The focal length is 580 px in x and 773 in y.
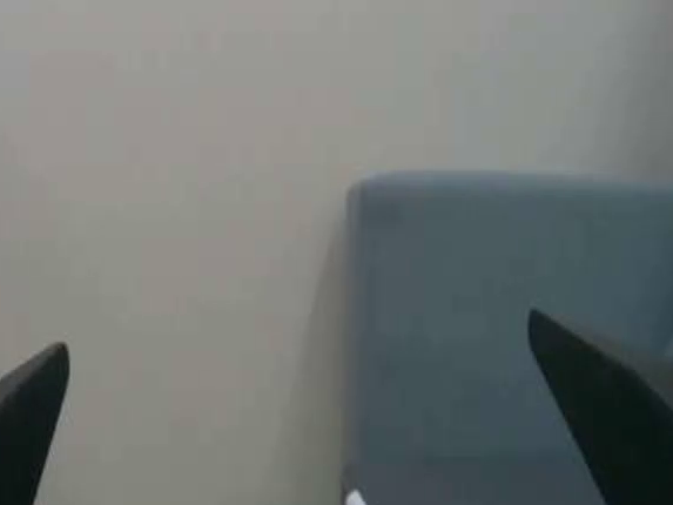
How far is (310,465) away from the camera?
38.91 inches

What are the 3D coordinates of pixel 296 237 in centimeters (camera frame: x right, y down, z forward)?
(-6.9, -1.8, 96.5)

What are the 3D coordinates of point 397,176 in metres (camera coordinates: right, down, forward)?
(0.084, -0.082, 0.860)

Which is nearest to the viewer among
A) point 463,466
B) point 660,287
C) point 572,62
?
point 463,466

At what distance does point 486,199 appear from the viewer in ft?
2.79

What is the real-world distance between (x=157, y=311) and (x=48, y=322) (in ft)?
0.60

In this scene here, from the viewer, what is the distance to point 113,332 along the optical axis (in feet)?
3.03

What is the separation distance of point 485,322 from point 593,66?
16.56 inches

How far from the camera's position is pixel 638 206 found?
2.834 feet

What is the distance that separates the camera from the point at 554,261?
850mm

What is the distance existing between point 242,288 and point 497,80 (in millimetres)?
493

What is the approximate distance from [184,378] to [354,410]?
301 millimetres

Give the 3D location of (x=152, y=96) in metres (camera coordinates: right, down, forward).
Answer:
(-0.301, -0.191, 0.918)

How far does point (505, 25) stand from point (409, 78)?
0.17 metres

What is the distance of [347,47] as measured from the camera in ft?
3.16

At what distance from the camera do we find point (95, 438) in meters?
0.93

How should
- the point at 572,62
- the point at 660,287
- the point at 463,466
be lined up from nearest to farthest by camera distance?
1. the point at 463,466
2. the point at 660,287
3. the point at 572,62

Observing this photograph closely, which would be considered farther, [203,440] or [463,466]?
[203,440]

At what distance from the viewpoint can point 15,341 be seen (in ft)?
2.94

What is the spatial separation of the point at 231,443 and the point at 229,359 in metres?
0.11

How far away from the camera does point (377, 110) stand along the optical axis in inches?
38.45

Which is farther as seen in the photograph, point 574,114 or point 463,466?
point 574,114
